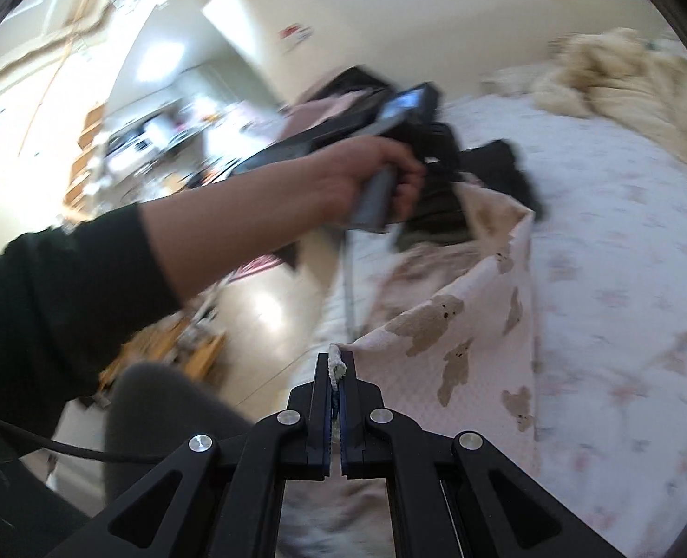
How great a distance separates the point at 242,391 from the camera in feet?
4.300

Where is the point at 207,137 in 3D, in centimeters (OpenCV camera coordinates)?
(-156.2, -166.1, 275.9)

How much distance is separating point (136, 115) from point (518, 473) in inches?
137.46

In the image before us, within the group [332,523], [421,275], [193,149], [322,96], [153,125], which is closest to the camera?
[332,523]

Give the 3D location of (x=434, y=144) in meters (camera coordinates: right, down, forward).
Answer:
(0.102, -0.151, 0.284)

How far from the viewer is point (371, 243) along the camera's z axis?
675mm

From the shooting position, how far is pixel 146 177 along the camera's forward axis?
238.0cm

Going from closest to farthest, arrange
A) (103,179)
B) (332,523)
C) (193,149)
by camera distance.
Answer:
(332,523)
(103,179)
(193,149)

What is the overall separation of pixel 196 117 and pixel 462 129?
2.856 m

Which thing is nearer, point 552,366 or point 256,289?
point 552,366

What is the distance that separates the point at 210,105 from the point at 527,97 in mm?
3021

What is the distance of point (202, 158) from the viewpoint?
9.763ft

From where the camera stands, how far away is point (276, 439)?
0.218ft

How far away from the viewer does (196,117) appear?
8.236ft

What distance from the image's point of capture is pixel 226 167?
2816 millimetres

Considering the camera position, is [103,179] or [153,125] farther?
[153,125]

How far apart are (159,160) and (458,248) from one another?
3191mm

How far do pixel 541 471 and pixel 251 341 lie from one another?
63.37 inches

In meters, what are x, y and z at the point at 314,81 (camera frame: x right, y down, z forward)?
(-0.173, -1.255, 1.496)

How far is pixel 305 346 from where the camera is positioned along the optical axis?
1311 mm

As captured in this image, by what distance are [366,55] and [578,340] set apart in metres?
1.742

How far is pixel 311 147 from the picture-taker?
0.713m
